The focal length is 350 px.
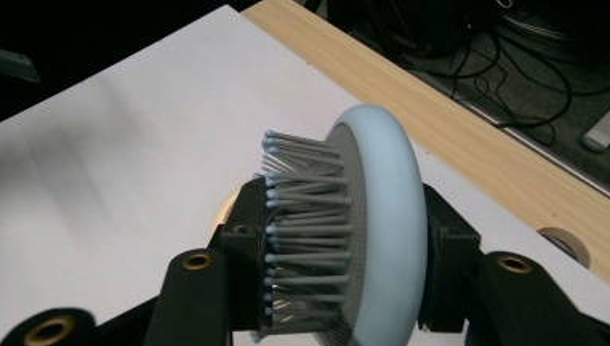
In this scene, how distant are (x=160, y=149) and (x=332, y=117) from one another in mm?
204

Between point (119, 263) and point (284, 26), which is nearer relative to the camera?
point (119, 263)

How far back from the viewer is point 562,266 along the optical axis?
0.297 meters

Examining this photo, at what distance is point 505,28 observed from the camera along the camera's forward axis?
1516mm

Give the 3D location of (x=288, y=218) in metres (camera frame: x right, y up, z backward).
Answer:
(-0.004, -0.011, -0.086)

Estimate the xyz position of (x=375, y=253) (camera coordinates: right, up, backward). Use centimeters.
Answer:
(1.5, -1.7, -7.3)

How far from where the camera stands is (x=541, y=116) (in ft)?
4.094

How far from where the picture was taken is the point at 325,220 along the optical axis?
0.085 metres

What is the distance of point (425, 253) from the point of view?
0.072 meters

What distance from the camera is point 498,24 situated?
1.524 metres

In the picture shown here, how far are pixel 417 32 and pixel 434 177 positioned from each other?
121.9 centimetres

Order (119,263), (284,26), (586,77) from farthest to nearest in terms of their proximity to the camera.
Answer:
(586,77), (284,26), (119,263)

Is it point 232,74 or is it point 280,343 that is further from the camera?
point 232,74

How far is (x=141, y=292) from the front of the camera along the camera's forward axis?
31.4cm

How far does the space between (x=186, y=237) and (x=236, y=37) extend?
0.311 meters

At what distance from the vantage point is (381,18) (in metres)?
1.396

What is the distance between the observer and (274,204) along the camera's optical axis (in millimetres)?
86

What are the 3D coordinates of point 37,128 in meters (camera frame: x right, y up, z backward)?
(-0.346, 0.057, -0.441)

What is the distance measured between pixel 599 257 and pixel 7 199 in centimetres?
61.1

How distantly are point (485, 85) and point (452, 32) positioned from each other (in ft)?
0.801

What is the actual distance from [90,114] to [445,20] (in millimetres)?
1256

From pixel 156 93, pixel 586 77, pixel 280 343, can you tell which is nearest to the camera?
pixel 280 343

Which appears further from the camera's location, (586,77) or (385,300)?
(586,77)
